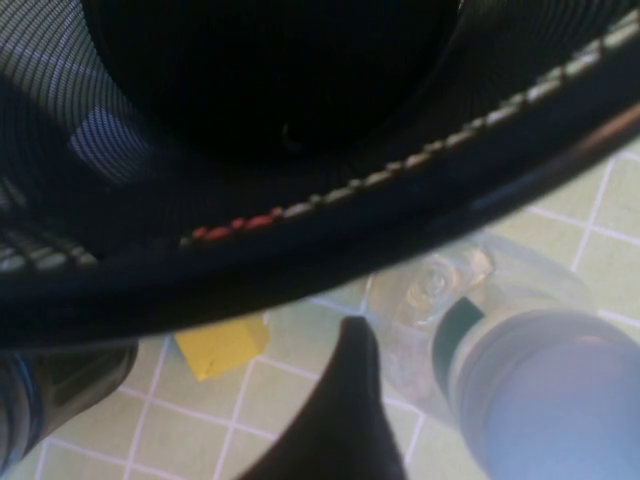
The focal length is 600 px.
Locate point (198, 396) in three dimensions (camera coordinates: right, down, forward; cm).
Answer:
(-6.4, 7.8, 32.7)

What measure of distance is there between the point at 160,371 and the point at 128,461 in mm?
55

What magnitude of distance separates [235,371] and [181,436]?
0.157 feet

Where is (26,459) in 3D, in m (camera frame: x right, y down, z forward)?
(-0.162, 0.115, 0.340)

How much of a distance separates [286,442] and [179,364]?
262mm

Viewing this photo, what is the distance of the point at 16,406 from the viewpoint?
0.236 meters

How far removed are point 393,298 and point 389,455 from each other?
0.242 m

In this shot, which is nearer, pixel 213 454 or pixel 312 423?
pixel 312 423

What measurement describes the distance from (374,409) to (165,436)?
0.906ft

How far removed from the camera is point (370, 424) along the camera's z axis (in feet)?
0.258

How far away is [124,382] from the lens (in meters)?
0.328

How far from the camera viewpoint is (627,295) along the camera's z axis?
304 millimetres

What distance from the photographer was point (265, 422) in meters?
0.327

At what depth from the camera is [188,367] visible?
325 millimetres

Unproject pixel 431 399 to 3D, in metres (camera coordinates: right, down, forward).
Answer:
(0.059, 0.077, 0.318)

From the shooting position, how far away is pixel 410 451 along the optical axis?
12.74 inches

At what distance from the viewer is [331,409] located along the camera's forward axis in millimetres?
82

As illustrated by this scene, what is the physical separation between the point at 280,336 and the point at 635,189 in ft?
0.626

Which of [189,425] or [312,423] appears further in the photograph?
[189,425]

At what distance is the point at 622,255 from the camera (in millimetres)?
302

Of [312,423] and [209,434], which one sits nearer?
[312,423]
